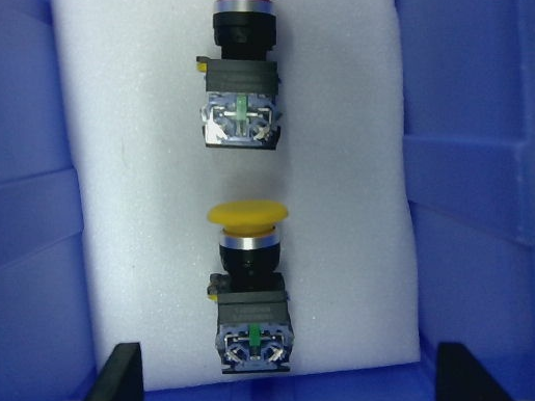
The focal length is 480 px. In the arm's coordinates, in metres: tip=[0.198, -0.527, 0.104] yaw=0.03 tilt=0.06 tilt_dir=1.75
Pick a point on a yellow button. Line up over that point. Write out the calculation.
Yellow button: pixel (245, 218)
Going straight down, the gripper lands at: (285, 296)
Offset right in the picture ~ -0.018 m
Offset up in the picture ~ 0.037 m
Picture right, in the arm's axes = (cos(yaw), sin(yaw)) = (cos(0.03), sin(0.03)) = (1.000, 0.030)
Picture up, in the arm's axes = (-sin(yaw), cos(yaw)) = (-0.030, 1.000)
Move = offset right * picture right + offset up * picture up = -0.018 * (1.000, 0.030) + 0.037 * (-0.030, 1.000) = (-0.019, 0.036) m
Target = tip + move = (0.198, -0.527) + (-0.019, 0.036) = (0.179, -0.491) m
Length of the move = sqrt((-0.019)**2 + 0.036**2) = 0.041 m
Already lined up (within 0.02 m)? 0.041 >= 0.02, so no
